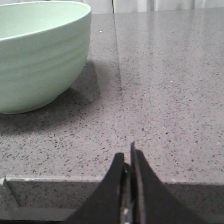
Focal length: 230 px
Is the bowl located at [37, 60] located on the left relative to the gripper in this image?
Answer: Yes.
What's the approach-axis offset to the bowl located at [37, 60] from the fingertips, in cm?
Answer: 10.3 cm.
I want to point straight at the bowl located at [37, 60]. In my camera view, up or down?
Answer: Up.
